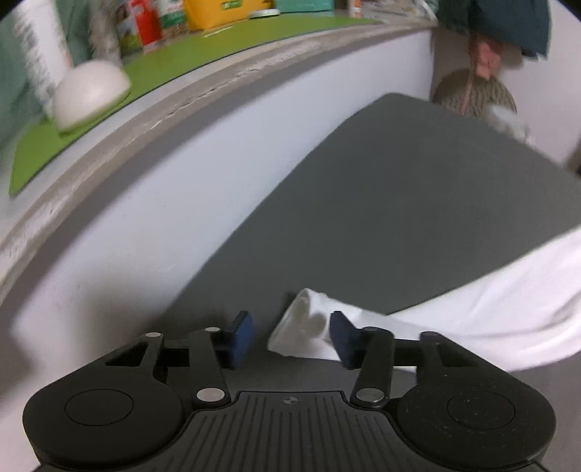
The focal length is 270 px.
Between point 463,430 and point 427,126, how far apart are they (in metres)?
0.390

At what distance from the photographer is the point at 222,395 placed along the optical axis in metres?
0.060

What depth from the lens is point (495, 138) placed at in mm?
314

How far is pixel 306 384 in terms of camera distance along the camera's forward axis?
0.517 feet

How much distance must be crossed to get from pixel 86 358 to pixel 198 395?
0.175 m

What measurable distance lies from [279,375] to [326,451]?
0.130m

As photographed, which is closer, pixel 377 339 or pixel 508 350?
pixel 377 339

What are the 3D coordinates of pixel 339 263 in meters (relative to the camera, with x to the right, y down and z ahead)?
(0.040, 0.009, 0.205)

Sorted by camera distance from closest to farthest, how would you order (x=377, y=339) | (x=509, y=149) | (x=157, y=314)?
(x=377, y=339) < (x=157, y=314) < (x=509, y=149)

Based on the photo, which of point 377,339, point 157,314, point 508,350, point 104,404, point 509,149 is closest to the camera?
point 104,404

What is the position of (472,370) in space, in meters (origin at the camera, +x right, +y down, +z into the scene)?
(0.053, 0.034, 0.060)

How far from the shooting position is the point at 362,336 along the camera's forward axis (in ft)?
0.334

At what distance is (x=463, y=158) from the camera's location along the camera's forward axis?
0.276 meters

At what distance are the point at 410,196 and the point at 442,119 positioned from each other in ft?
0.706

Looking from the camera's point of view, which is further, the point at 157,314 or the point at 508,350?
the point at 157,314

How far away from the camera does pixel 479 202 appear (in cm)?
23.0

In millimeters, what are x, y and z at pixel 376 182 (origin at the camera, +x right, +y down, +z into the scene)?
(89, -68, 256)

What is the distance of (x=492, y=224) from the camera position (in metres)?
0.210

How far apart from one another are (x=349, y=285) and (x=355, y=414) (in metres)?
0.145

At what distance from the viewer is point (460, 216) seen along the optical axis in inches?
8.65

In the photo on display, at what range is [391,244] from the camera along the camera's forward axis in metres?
0.212

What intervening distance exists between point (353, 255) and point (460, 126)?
312 millimetres

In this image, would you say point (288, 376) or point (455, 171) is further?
point (455, 171)
